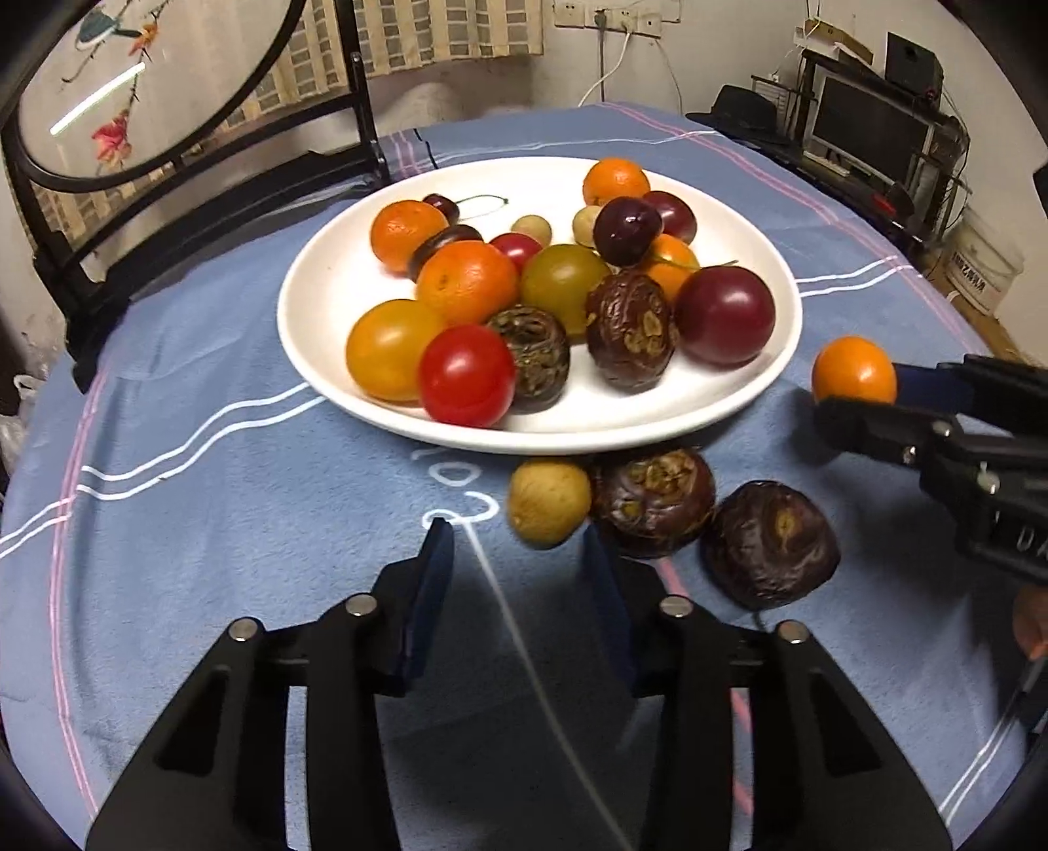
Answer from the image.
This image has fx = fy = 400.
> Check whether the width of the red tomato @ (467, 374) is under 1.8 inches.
Yes
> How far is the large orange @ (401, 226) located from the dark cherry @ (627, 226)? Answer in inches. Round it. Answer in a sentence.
In the real scene, the large orange @ (401, 226) and the dark cherry @ (627, 226) are separated by 4 inches, point to point.
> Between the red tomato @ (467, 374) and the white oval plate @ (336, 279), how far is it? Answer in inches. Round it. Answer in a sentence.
The direct distance between the white oval plate @ (336, 279) and the red tomato @ (467, 374) works out to 5 inches.
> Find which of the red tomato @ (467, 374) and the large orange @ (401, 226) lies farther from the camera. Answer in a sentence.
Looking at the red tomato @ (467, 374) and the large orange @ (401, 226), the one further back is the large orange.
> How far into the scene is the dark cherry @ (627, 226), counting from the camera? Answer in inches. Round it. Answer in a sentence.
Looking through the camera, the dark cherry @ (627, 226) is about 5 inches away.
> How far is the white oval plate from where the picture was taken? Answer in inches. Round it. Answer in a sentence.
The z-distance from the camera to the white oval plate is 8 inches.
